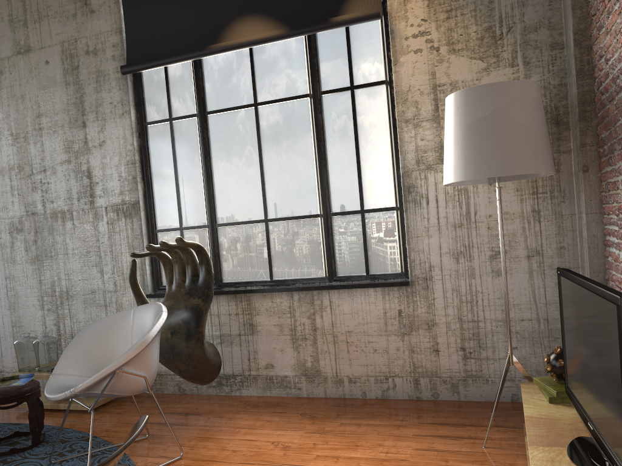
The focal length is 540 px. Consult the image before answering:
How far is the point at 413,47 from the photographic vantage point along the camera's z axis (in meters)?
4.21

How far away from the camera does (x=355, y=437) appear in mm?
3709

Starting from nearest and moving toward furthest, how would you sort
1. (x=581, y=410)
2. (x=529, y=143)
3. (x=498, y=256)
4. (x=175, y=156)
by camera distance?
(x=581, y=410)
(x=529, y=143)
(x=498, y=256)
(x=175, y=156)

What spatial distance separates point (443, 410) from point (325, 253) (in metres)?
1.58

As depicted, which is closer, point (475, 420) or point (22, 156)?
point (475, 420)

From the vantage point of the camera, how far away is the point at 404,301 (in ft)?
14.3

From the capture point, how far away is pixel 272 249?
4.84 meters

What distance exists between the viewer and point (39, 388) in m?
4.16

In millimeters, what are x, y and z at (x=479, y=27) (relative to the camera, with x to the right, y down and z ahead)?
(1267, -1676, 4046)

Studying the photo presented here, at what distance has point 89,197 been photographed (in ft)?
17.5

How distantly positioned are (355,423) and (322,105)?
260 centimetres

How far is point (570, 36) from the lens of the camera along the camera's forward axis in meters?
3.62

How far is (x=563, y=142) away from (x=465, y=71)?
896 mm

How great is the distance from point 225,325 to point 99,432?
1.35 m

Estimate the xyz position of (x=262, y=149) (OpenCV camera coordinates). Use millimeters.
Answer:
(-437, -902, 4811)

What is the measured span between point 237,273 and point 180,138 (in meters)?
1.39

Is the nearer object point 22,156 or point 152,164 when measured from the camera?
point 152,164

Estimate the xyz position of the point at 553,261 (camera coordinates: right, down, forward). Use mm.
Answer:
(1790, 80, 3982)

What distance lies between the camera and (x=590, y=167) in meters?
3.53

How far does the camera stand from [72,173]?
212 inches

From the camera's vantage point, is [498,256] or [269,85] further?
[269,85]

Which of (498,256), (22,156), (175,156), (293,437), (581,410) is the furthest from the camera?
(22,156)

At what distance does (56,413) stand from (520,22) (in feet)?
16.5
